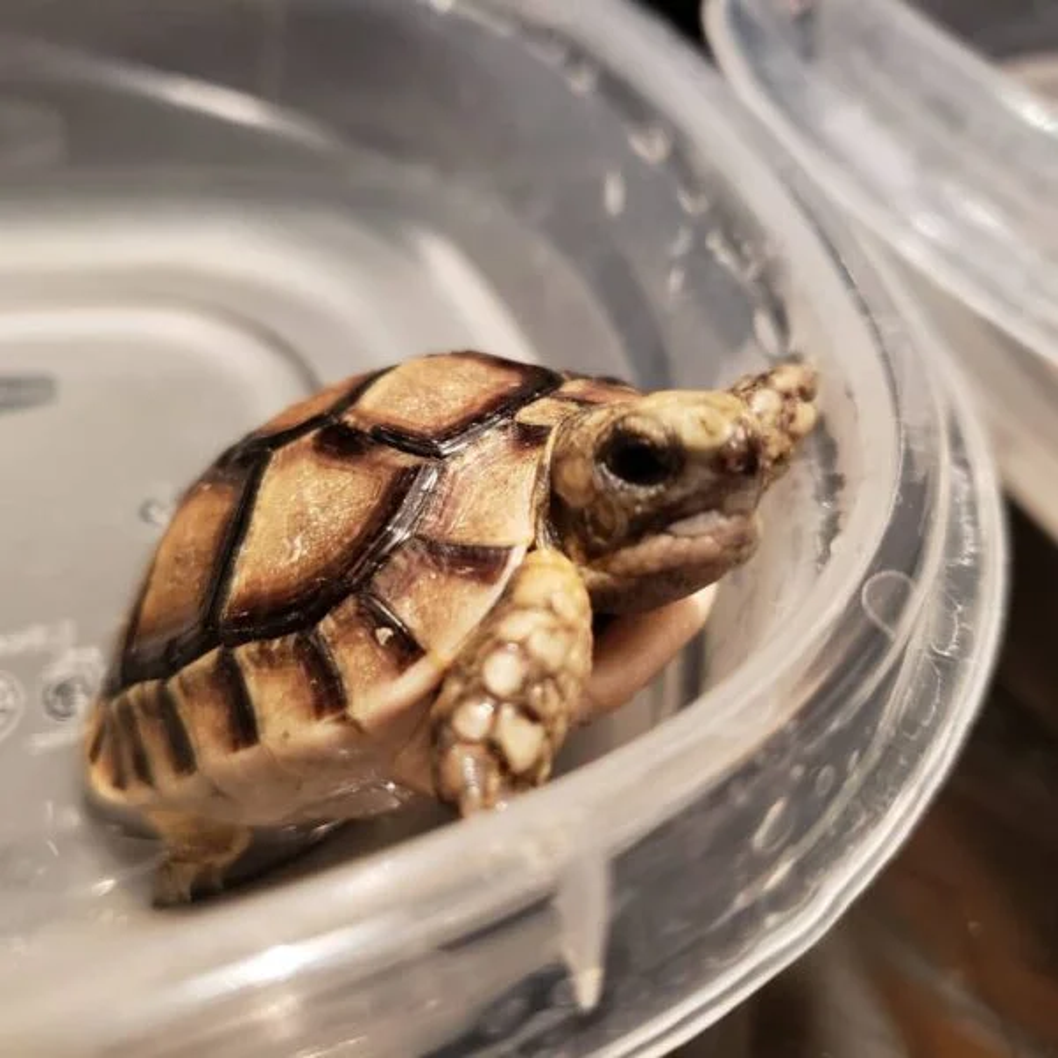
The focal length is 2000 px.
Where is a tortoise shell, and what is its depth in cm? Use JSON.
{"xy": [325, 586], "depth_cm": 13.9}
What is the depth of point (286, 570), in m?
0.141
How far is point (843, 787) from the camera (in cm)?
13.8
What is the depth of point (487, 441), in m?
0.142
